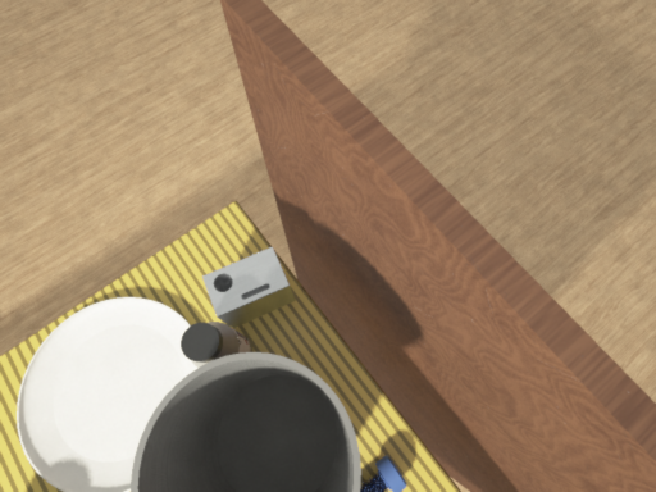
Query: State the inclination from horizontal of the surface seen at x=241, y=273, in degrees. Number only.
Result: 0
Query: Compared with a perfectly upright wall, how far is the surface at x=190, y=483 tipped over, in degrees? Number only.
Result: 2
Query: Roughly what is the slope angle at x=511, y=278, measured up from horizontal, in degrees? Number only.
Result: 0
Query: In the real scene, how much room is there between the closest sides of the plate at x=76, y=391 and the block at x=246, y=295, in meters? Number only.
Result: 0.03
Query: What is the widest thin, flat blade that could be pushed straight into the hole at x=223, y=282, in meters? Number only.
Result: 0.02
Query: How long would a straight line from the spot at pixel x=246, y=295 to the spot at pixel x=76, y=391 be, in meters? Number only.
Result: 0.21
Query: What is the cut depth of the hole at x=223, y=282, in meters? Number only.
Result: 0.04
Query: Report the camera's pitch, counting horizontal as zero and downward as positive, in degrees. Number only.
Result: 71
